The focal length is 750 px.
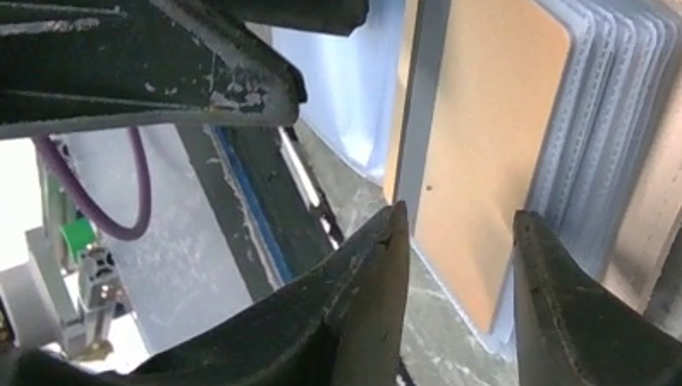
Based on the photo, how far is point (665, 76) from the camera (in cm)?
12.1

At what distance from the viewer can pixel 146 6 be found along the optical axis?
153 millimetres

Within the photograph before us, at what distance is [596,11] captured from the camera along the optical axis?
0.385ft

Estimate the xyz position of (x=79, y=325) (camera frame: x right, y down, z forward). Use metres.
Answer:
(-0.308, 0.157, 0.996)

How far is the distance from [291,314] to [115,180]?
22.07 inches

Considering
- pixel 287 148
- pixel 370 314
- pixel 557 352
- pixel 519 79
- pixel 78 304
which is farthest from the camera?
pixel 78 304

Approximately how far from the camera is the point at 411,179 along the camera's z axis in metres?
0.190

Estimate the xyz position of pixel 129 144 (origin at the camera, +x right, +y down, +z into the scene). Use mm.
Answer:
(-139, -34, 537)

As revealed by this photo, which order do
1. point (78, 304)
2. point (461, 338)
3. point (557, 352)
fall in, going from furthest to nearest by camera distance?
point (78, 304), point (461, 338), point (557, 352)

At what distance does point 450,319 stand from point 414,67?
90 mm

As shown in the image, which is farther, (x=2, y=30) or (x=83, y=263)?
(x=83, y=263)

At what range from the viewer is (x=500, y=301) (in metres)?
0.166

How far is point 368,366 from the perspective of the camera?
4.03 inches

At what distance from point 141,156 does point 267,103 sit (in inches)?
13.46

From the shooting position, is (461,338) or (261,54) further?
(461,338)

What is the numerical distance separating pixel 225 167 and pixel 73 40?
0.194m

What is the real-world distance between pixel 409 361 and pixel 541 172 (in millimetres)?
142

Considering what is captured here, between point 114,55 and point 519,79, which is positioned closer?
point 519,79

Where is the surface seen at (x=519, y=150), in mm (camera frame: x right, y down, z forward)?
(35, -8, 142)

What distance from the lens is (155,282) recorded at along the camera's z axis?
0.616 meters

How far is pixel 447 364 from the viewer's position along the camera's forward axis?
0.792 feet

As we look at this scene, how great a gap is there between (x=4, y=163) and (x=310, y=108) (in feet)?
8.362

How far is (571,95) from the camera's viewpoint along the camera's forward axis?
12.5cm
